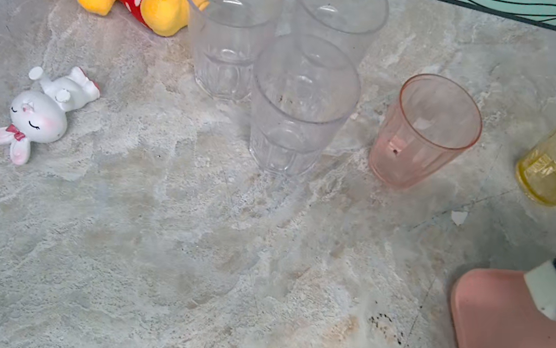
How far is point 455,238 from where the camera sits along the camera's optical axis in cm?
34.8

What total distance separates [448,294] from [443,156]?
11.6 cm

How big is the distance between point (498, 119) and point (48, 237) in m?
0.489

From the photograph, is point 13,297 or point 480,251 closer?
point 13,297

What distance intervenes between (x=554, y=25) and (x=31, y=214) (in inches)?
28.99

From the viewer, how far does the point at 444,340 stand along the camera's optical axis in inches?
11.54

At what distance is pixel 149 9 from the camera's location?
0.342m

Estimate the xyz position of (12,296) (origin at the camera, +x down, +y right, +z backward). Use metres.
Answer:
(0.085, -0.199, -0.242)

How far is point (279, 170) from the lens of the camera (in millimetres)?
328

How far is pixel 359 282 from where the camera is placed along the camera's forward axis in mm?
304

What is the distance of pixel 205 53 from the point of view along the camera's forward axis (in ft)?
1.073

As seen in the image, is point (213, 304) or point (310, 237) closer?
point (213, 304)

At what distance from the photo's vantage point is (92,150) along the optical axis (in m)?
0.314

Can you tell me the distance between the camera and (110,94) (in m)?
0.348

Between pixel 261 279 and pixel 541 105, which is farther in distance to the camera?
pixel 541 105

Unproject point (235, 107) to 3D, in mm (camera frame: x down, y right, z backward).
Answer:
(-60, -44, -373)

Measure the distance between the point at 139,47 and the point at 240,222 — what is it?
0.211 meters
